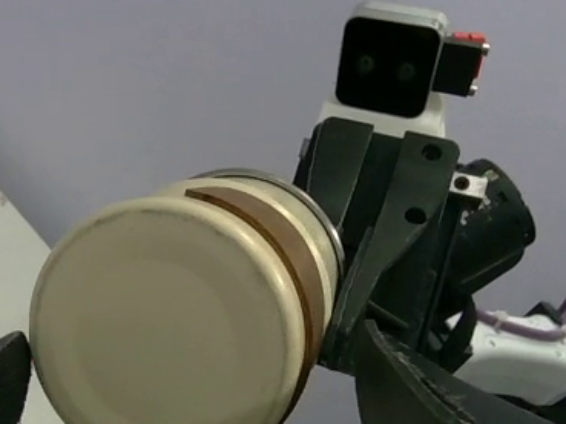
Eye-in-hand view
Query: Can you estimate how far the spot at pixel (154,155) is from the spot at pixel (39,49), in m?
Result: Roughly 0.225 metres
Query: The spot at pixel (117,60): less than 2 metres from camera?
Result: Yes
Query: Calculate the distance from the spot at pixel (80,178) to the spot at pixel (407,209). (Unit: m)
Result: Roughly 0.727 metres
